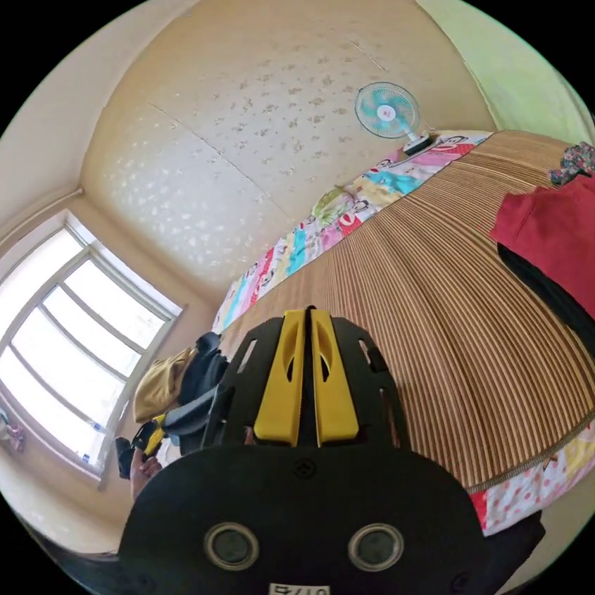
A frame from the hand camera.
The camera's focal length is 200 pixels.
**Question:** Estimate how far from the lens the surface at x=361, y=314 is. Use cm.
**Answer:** 53.0 cm, roughly.

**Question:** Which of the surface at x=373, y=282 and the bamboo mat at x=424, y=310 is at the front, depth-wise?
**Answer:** That would be the bamboo mat at x=424, y=310.

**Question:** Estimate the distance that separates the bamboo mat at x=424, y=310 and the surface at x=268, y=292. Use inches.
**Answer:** Around 38.6 in.

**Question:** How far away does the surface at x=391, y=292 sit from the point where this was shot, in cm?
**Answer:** I'd estimate 49.8 cm.

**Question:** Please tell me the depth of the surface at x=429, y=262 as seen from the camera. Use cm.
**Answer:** I'd say 45.9 cm.

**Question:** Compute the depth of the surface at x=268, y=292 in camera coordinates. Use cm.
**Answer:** About 124.7 cm from the camera.

